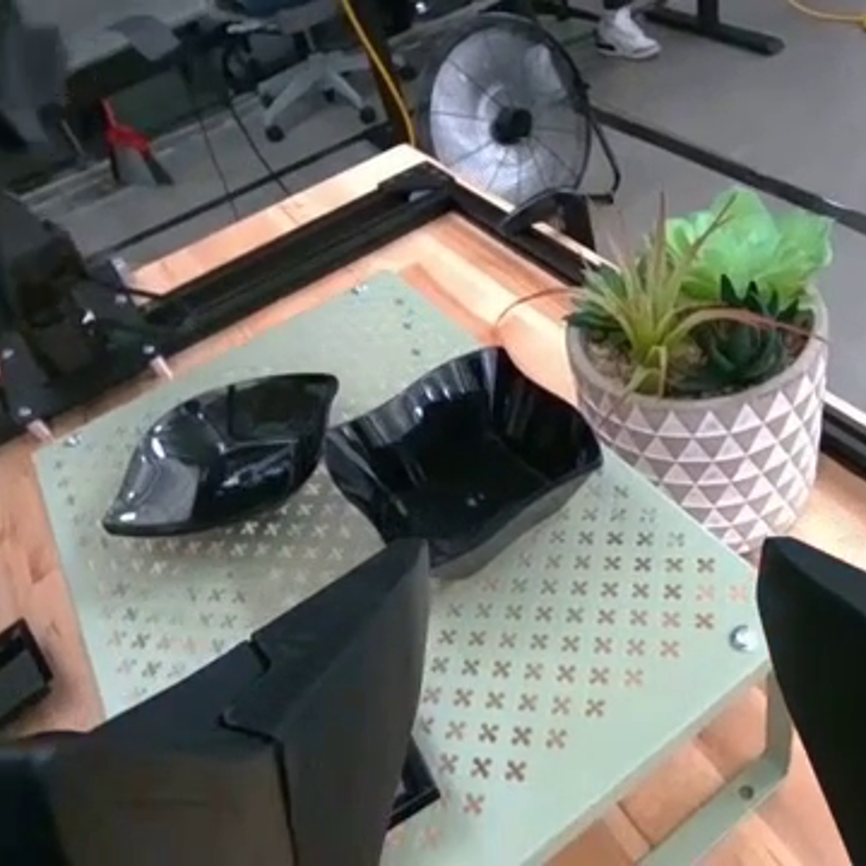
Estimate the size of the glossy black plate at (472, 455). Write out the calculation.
Actual size ~ 8.3 cm
Edge pixels: (374, 523), (547, 393)
Size in pixels = sqrt((547 - 374)**2 + (523 - 393)**2) = 216 px
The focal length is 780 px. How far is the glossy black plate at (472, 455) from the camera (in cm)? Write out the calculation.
Depth = focal length * actual size / size in pixels = 780 * 8.3 / 216 = 30.0 cm
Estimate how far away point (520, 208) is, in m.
0.69
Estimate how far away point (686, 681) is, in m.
0.25
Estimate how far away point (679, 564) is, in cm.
28.3
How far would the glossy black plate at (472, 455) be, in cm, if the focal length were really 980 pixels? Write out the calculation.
Depth = focal length * actual size / size in pixels = 980 * 8.3 / 216 = 37.7 cm
